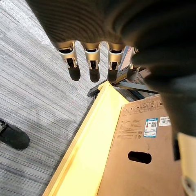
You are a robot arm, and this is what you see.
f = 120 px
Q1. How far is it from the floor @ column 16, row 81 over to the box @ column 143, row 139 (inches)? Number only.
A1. 21.1

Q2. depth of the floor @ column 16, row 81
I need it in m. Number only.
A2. 0.528

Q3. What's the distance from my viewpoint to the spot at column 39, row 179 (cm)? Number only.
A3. 47.8

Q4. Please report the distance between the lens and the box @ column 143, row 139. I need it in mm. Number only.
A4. 350

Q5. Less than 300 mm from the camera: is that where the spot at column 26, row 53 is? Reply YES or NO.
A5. NO.

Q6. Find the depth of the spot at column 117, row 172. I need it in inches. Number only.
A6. 14.1

